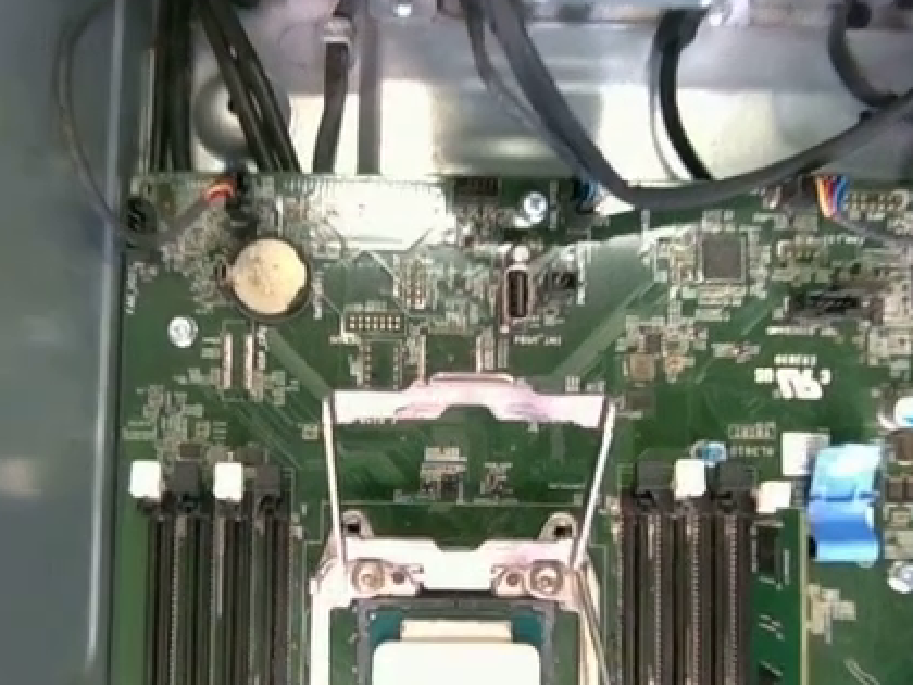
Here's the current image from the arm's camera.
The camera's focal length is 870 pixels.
Laying a cloth over one half of the frame, right or left, which half leaves the part of the motherboard at (720, 505) covered?
right
Suppose someone pokes the motherboard at (720, 505) so it slides left in the picture; does it go away from the centre or toward the centre of the frame?
toward the centre
